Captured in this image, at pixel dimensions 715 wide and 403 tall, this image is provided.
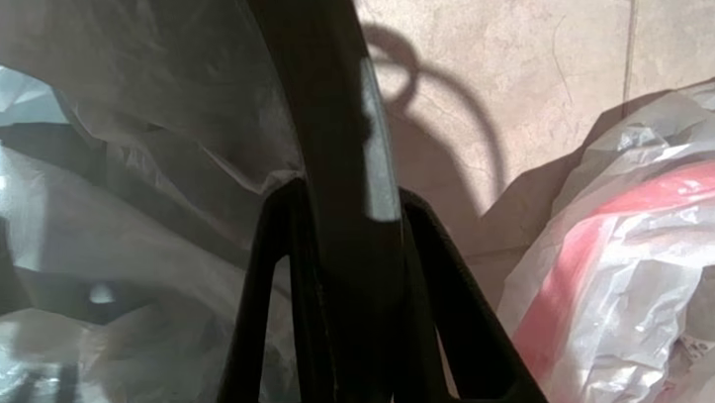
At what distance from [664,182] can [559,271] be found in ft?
0.265

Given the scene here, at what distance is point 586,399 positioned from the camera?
37.2cm

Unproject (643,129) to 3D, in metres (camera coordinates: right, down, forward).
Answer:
(0.170, -0.043, 0.398)

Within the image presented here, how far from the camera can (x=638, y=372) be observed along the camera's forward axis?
1.227ft

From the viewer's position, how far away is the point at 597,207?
1.215 ft

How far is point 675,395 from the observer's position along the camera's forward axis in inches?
13.97

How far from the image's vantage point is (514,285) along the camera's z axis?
383 mm

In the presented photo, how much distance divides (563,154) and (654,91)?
6.7cm

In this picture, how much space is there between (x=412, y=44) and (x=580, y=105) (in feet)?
0.393

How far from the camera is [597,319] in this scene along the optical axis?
1.230 feet

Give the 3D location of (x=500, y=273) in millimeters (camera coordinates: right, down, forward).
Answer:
(99, 51, 454)

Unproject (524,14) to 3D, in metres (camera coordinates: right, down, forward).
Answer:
(0.097, -0.110, 0.386)

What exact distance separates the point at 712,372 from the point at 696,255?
0.219 ft

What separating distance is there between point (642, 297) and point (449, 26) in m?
0.195

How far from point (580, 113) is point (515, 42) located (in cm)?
6.8

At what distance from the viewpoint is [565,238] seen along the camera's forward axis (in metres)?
0.363

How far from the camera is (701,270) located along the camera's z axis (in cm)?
38.4

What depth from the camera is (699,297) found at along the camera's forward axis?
38.5 centimetres
